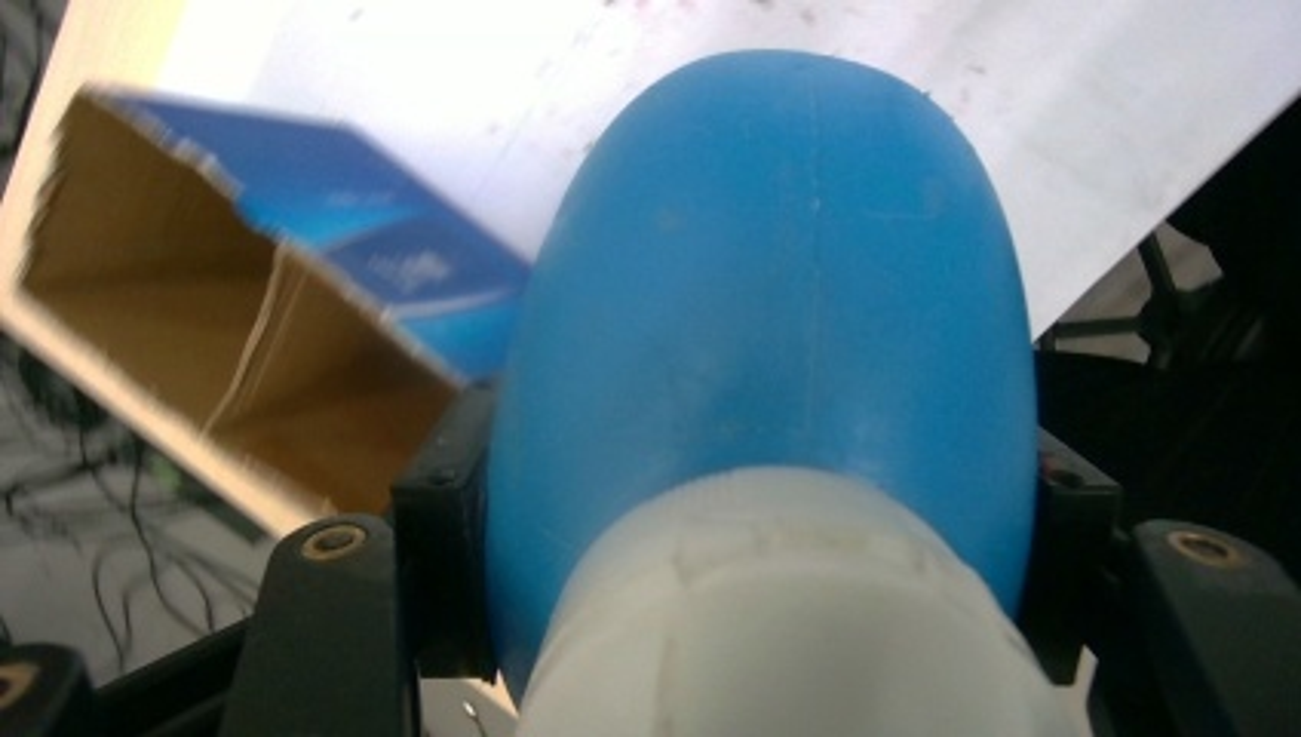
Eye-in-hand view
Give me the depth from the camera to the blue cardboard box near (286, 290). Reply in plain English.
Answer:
26.8cm.
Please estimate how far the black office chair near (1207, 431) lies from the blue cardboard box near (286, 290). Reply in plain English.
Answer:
About 61.0cm.
